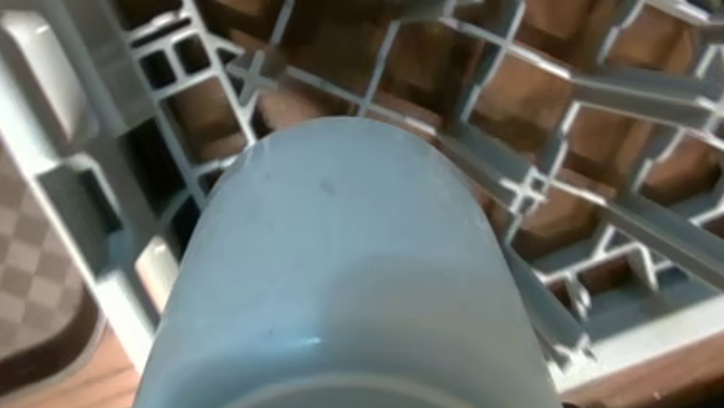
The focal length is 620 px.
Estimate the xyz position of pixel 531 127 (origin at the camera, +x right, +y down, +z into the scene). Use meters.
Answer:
(0.067, -0.030, 0.253)

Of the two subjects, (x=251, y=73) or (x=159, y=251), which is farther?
(x=251, y=73)

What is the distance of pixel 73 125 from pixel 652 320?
223mm

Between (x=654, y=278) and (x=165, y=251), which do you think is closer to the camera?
(x=165, y=251)

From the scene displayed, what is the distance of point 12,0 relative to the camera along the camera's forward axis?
0.153 metres

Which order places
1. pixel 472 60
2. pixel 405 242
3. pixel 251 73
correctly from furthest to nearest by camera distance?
pixel 472 60
pixel 251 73
pixel 405 242

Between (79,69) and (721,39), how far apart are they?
216 mm

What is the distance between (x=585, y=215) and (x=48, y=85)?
20.6 cm

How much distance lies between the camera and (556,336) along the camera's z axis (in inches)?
7.14

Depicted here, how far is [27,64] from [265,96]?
9.5 cm

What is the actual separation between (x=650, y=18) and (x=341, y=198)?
201mm

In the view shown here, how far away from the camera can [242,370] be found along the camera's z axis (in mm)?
65

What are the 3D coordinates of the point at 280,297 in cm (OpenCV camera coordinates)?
(-1.0, 1.1, 7.1)

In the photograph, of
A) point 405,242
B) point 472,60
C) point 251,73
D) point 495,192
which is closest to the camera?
point 405,242

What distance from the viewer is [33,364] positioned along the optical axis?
10.24 inches

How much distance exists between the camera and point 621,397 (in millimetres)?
297

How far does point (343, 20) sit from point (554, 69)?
3.09 inches

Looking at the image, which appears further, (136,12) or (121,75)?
(136,12)

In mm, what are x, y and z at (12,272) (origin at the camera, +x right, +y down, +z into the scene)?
(-146, 29, 249)

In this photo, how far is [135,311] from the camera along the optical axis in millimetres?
156

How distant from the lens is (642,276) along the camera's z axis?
26.5 centimetres

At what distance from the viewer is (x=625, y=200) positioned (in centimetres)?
24.7

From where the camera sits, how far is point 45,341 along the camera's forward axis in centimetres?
25.8
